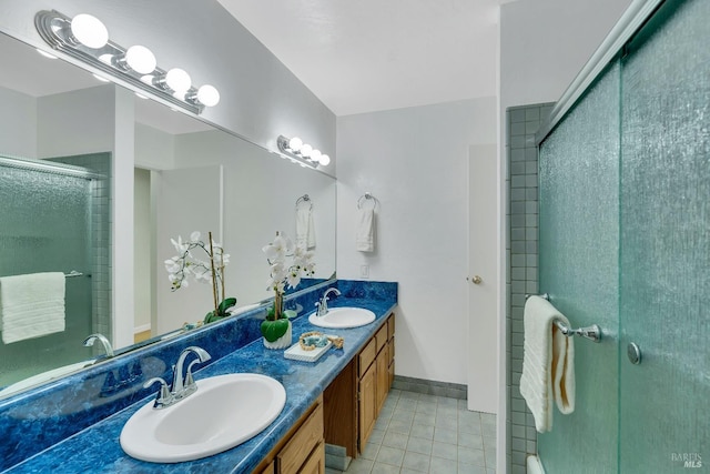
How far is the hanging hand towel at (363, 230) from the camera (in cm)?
259.6
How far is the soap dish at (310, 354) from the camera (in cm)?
136.7
